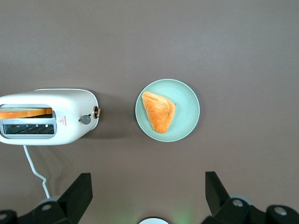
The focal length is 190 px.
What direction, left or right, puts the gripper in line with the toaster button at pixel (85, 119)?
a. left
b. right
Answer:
a. left
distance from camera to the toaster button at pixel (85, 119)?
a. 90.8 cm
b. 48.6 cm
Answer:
b. 48.6 cm
